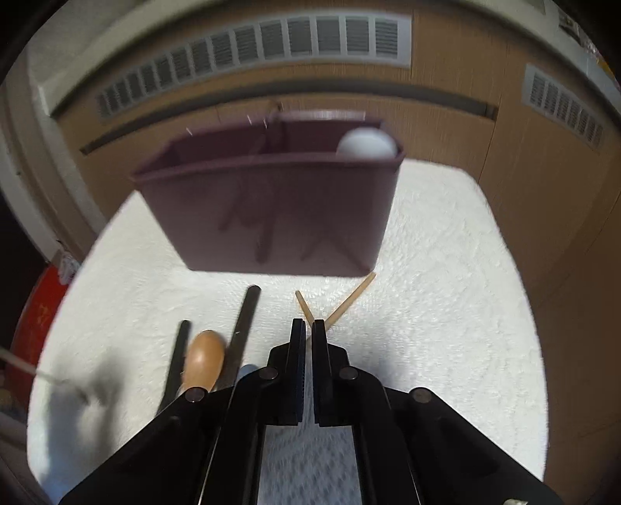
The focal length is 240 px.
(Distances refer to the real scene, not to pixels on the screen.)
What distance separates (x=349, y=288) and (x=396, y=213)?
10.9cm

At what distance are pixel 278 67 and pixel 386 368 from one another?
1.212 feet

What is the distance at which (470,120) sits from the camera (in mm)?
249

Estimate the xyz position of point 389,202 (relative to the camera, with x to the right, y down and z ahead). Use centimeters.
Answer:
(5.0, -3.8, 14.0)

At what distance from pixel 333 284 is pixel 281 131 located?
0.131m

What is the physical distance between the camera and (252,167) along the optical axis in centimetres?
11.9

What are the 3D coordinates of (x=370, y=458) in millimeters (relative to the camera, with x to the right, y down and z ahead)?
(15, 47, 42)

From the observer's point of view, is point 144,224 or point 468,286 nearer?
point 468,286

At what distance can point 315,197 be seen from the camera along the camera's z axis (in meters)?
0.134

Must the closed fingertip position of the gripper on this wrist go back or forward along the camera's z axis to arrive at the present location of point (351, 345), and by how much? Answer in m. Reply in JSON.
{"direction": "forward", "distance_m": 0.028}

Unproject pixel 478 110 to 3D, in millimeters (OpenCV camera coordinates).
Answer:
(259, -234, 238)

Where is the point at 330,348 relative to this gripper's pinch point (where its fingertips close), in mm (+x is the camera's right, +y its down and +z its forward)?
(8, -1, -32)

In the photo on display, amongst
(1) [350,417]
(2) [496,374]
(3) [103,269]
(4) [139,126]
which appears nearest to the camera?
(1) [350,417]

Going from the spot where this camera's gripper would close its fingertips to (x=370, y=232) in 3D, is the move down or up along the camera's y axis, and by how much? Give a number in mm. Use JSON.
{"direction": "up", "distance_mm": 57}

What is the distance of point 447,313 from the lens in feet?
0.538

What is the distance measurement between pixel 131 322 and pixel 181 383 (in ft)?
0.284

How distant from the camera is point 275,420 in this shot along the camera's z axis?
6.7 cm

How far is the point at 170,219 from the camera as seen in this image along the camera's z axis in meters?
0.157

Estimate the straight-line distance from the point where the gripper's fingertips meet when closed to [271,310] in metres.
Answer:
0.058

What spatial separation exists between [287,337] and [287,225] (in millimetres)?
78

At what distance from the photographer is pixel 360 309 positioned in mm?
175

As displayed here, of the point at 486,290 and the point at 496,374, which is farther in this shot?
the point at 486,290

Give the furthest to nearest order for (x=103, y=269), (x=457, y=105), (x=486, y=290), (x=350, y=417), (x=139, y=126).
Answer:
(x=139, y=126) → (x=457, y=105) → (x=103, y=269) → (x=486, y=290) → (x=350, y=417)

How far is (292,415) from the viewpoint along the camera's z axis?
0.066 metres

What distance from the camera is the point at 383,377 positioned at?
14.0cm

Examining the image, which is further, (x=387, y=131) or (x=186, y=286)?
(x=186, y=286)

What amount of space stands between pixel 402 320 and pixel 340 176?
113 millimetres
